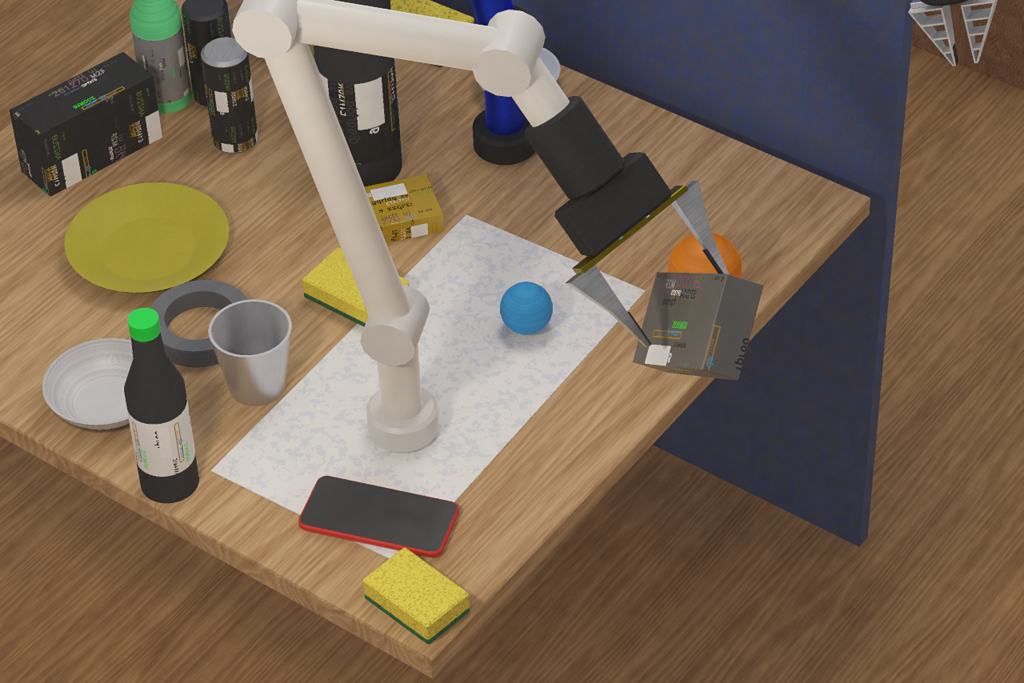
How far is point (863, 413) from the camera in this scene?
3.447m

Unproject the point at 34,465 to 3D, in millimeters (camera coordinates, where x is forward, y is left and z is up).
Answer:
(3753, 633, -164)

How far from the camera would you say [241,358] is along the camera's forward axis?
2898 mm

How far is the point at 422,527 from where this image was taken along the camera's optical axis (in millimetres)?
2821

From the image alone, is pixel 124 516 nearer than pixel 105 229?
No

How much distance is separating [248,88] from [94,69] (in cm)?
18.2

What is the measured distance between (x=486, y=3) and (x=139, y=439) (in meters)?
0.644

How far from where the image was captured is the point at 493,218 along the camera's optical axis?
124.63 inches

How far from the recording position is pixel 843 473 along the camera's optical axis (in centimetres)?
353.9

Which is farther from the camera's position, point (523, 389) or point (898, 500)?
point (898, 500)

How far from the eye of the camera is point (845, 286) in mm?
3331

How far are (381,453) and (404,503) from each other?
0.082 meters

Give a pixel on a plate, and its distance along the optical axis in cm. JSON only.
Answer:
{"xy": [146, 237], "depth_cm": 315.4}

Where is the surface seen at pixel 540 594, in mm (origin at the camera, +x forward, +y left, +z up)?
(3566, -36, -319)

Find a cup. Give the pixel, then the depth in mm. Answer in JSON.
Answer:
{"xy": [253, 349], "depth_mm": 2991}

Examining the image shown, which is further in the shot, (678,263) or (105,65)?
(105,65)

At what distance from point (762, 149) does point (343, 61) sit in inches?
20.49

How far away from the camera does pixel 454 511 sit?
283.6 centimetres

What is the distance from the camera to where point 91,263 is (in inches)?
122.63
